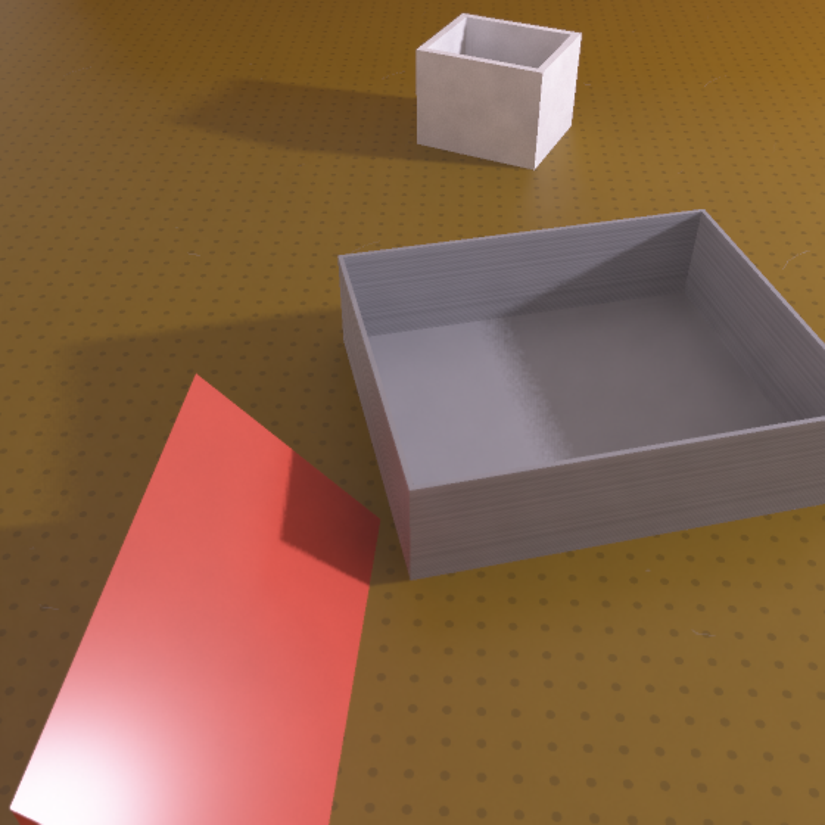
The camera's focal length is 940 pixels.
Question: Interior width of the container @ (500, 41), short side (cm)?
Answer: 5.1

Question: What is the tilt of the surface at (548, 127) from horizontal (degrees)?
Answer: 90

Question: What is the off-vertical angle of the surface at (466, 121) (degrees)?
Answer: 0

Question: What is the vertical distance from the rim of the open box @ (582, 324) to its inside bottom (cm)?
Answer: 4.1

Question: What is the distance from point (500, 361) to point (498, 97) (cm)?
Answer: 18.1

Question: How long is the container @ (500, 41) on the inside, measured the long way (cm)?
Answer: 6.3

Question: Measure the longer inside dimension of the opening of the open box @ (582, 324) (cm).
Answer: 15.3

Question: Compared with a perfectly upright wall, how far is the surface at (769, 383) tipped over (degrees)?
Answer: 0

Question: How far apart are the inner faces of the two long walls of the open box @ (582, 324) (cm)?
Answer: 12.7

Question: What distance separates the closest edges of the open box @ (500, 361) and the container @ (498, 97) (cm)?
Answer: 12.6

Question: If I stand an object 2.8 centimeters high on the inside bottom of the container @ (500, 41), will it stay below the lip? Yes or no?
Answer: Yes.

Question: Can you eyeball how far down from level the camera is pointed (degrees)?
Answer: 42

